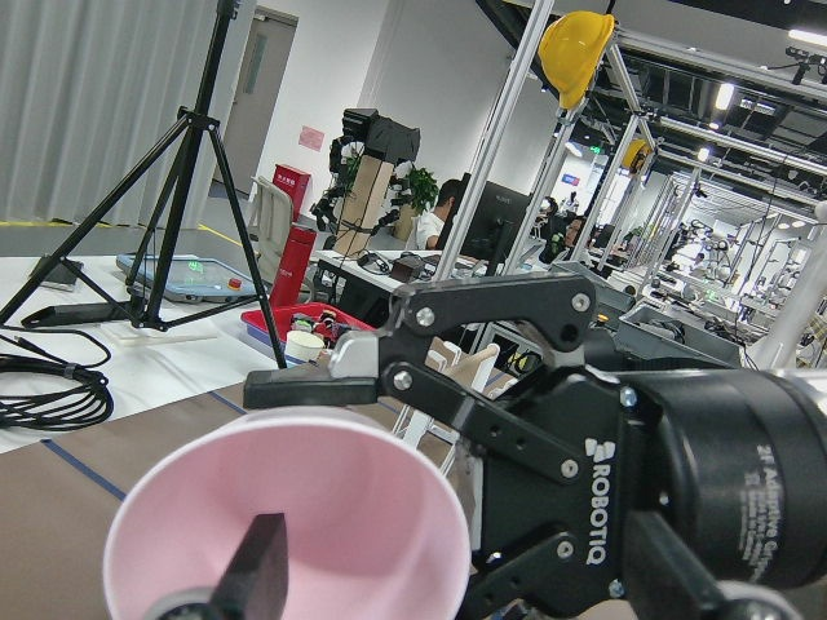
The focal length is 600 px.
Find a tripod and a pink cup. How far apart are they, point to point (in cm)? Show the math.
Tripod: pixel (142, 310), depth ≈ 110.6 cm
Pink cup: pixel (377, 532), depth ≈ 17.7 cm
Difference in the image plane ≈ 49.9 cm
Depth difference = 110.6 - 17.7 = 92.9 cm
Total distance = √(difference in the image plane² + depth difference²) = √(49.9² + 92.9²) = 105.5 cm
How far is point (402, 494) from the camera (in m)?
0.171
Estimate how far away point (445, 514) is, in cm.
16.1
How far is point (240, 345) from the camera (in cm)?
121.1
